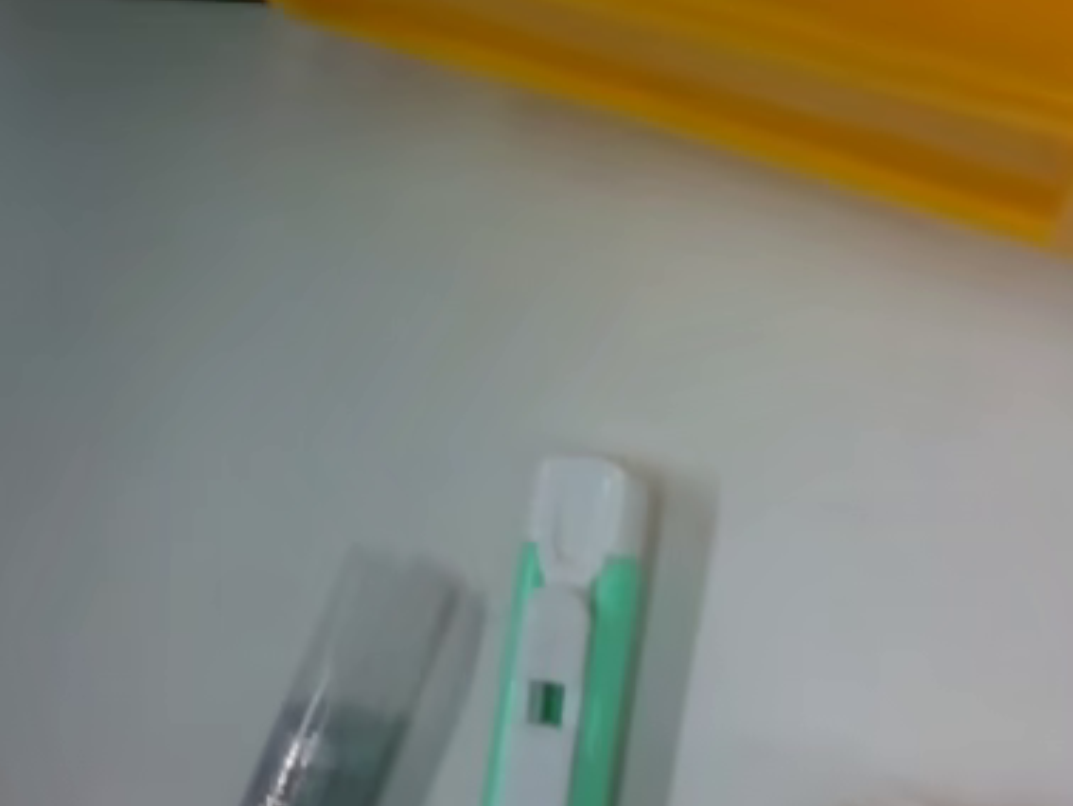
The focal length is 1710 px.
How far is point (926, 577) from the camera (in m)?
0.213
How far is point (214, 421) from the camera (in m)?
0.249
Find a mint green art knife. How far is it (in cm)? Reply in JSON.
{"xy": [574, 614], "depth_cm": 21.4}
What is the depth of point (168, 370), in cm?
25.3
